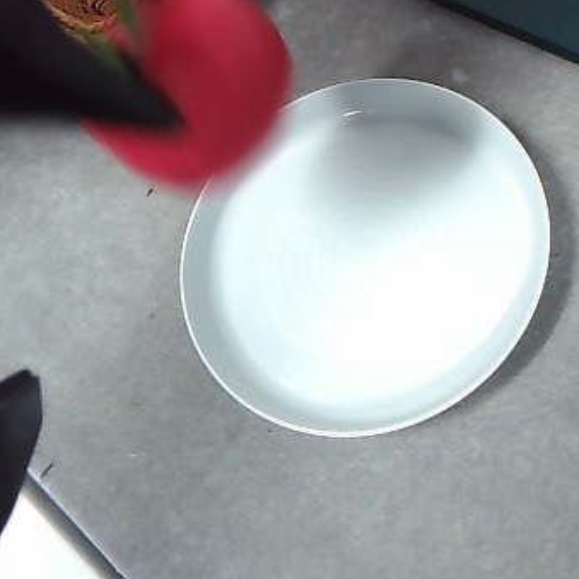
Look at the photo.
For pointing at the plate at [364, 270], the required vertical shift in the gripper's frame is down.
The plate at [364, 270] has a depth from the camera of 0.380 meters.
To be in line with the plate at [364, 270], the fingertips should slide 0.020 meters to the right.
